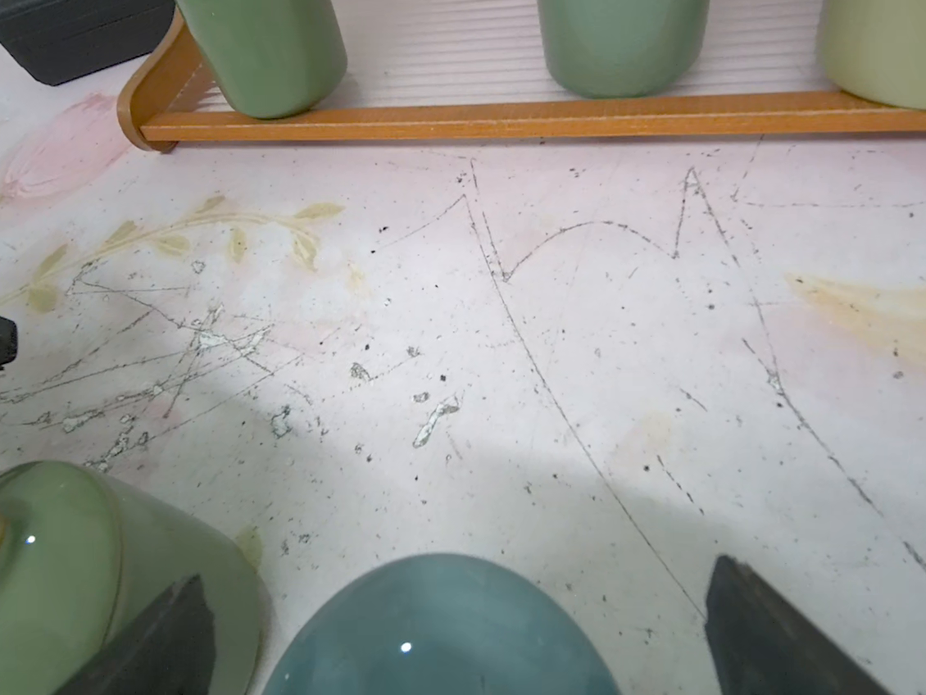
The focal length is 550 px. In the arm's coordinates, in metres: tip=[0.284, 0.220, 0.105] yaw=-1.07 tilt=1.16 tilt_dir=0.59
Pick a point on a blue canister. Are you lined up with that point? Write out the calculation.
Blue canister: pixel (443, 657)
Where the gripper would land if it went straight down: (469, 613)
Error right in the picture ~ -0.004 m
Error up in the picture ~ -0.007 m
Picture right, in the arm's axes = (cos(yaw), sin(yaw)) = (cos(-1.07), sin(-1.07)) = (0.480, -0.877)
Picture up, in the arm's axes = (-sin(yaw), cos(yaw)) = (0.877, 0.480)
Move = error right * picture right + error up * picture up = -0.004 * (0.480, -0.877) + (-0.007) * (0.877, 0.480) = (-0.008, 0.000) m
New position = tip + move = (0.284, 0.220) + (-0.008, 0.000) = (0.276, 0.220) m
Distance to move = sqrt((-0.008)**2 + 0.000**2) = 0.008 m
Lined up (within 0.02 m)? 0.008 < 0.02, so yes
